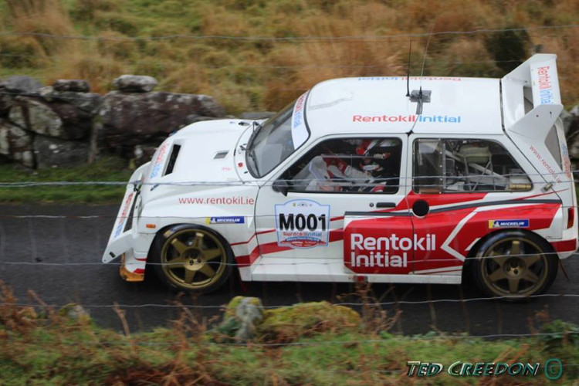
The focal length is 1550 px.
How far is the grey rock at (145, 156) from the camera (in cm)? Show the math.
Endpoints: (134, 150), (156, 150)
Physical span: about 27.9 cm
Span in pixels = 156 - 134 = 22 px
Distance from the camera = focal length * physical span / span in pixels = 1550 * 27.9 / 22 = 1965.7 cm
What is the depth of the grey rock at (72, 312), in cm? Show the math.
Endpoints: (58, 312), (87, 312)
Physical span: about 22.6 cm
Span in pixels = 87 - 58 = 29 px
Distance from the camera = focal length * physical span / span in pixels = 1550 * 22.6 / 29 = 1207.9 cm
